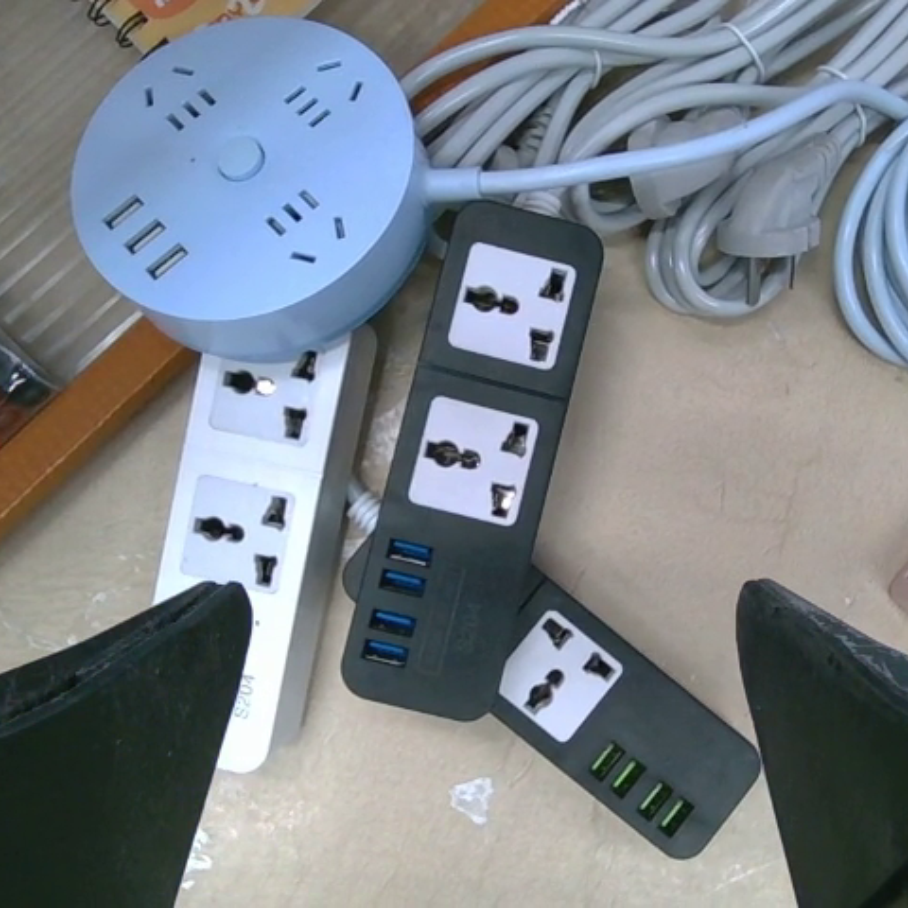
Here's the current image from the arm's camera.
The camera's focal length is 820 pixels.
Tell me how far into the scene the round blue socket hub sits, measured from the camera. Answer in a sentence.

The camera is 0.244 meters from the round blue socket hub.

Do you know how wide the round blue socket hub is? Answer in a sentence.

I'd say 0.105 meters.

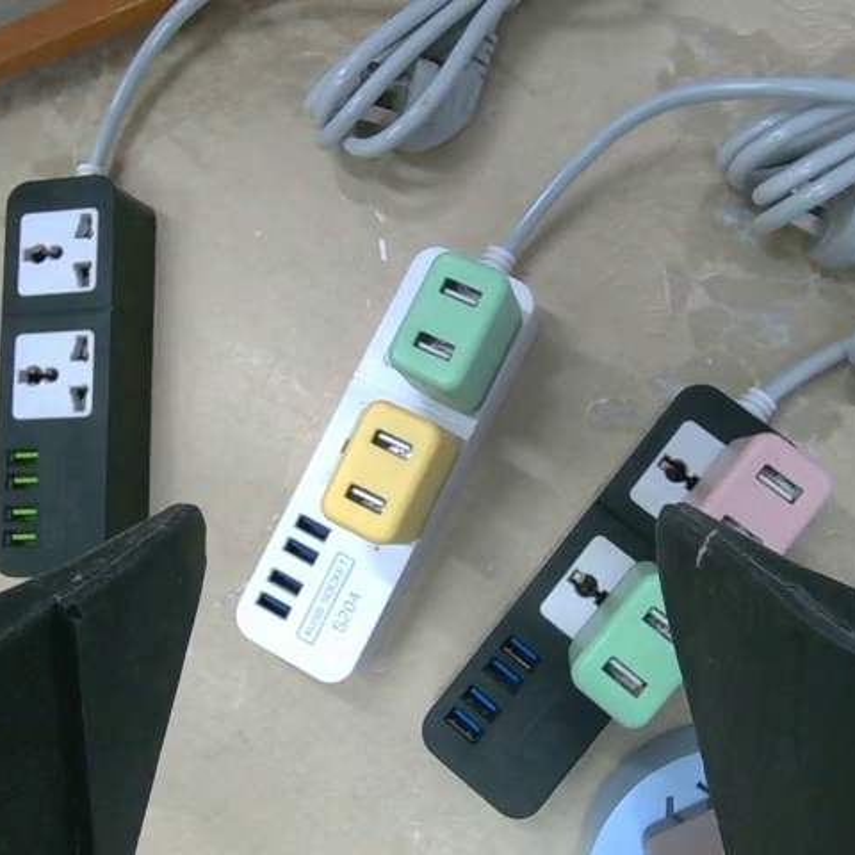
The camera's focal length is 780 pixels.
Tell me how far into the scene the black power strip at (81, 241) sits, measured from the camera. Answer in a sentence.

The camera is 0.303 meters from the black power strip at (81, 241).

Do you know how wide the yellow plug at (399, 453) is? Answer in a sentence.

I'd say 0.033 meters.

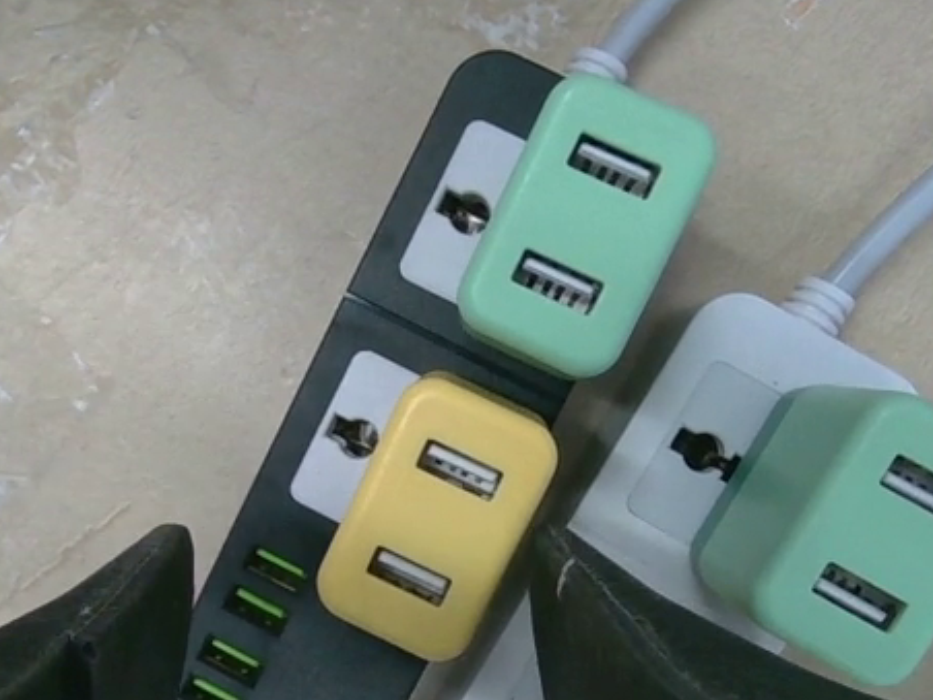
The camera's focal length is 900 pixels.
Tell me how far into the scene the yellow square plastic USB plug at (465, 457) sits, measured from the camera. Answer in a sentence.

The camera is 0.136 meters from the yellow square plastic USB plug at (465, 457).

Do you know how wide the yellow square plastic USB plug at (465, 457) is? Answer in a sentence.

I'd say 0.025 meters.

